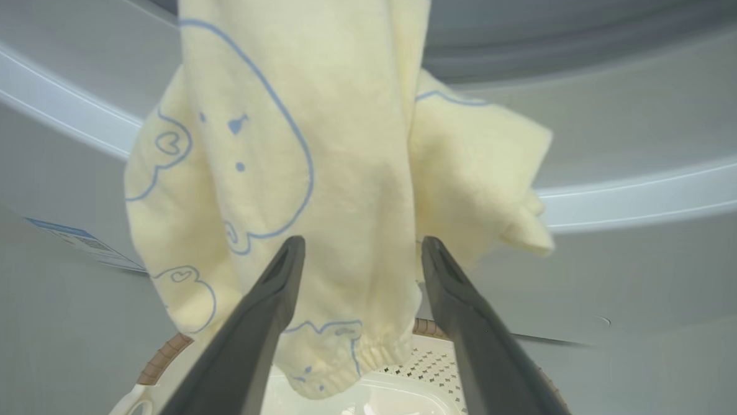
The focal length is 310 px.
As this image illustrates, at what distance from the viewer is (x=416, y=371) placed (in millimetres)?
277

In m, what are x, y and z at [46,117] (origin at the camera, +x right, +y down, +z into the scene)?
(-0.122, -0.034, 0.108)

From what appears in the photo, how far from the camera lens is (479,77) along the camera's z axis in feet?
0.320

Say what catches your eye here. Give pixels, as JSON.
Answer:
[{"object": "clothes", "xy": [338, 139]}]

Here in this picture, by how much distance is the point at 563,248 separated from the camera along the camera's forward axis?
0.530ft

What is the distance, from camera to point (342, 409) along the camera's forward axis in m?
0.280

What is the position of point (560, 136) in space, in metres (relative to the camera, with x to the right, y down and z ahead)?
(0.075, -0.028, 0.119)

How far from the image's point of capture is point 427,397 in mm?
293

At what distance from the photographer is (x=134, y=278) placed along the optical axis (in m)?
0.323

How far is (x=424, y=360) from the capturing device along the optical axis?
257 mm

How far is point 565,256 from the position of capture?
17.3cm
